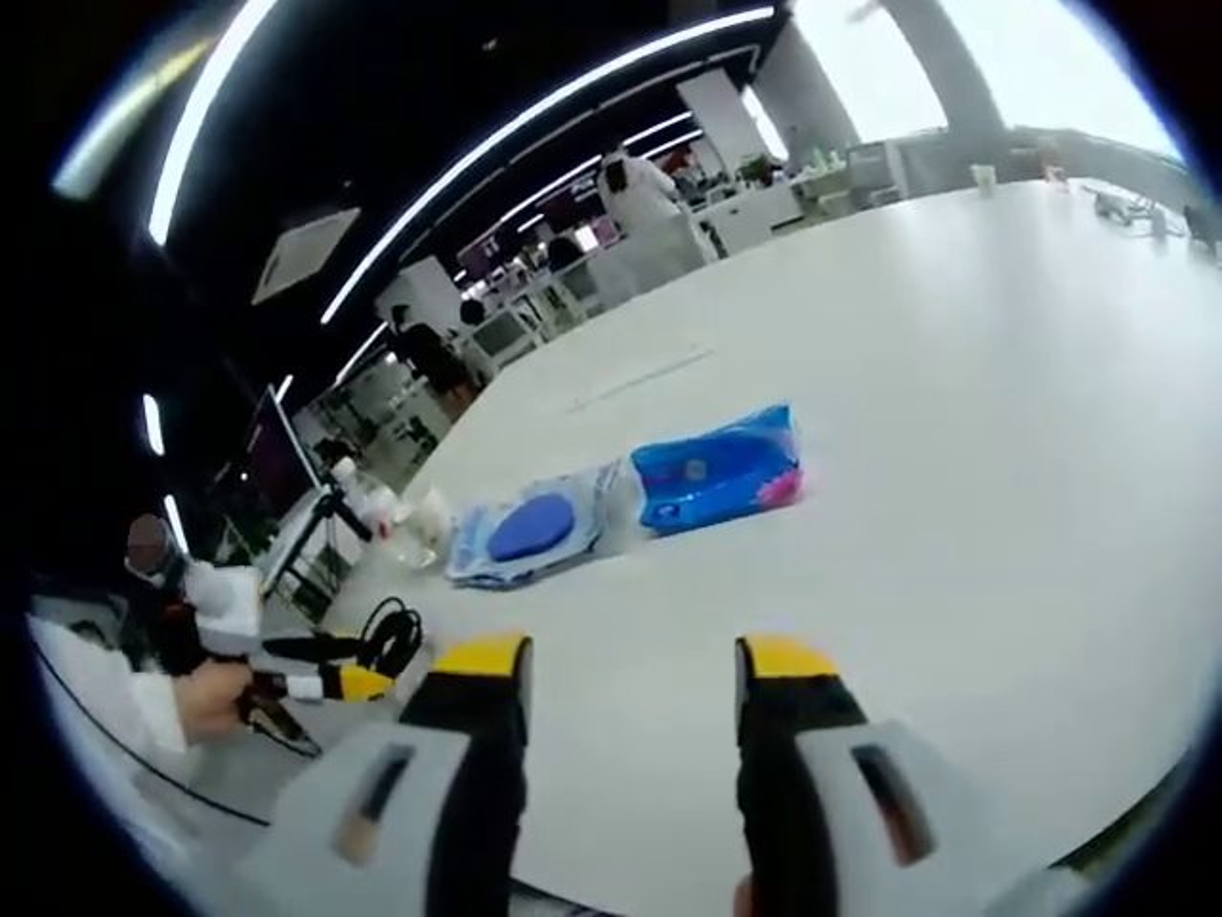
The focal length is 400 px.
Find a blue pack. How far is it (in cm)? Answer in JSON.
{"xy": [739, 469], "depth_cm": 30.1}
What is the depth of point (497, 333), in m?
2.906
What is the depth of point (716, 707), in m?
0.179
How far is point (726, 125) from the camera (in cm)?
356.1
